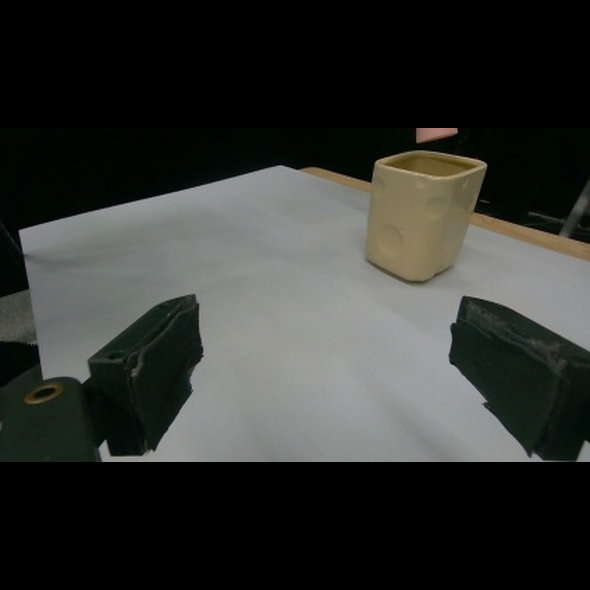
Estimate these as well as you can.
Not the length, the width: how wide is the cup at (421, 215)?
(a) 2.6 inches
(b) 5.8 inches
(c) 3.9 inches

c

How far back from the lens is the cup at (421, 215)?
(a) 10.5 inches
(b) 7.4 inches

a

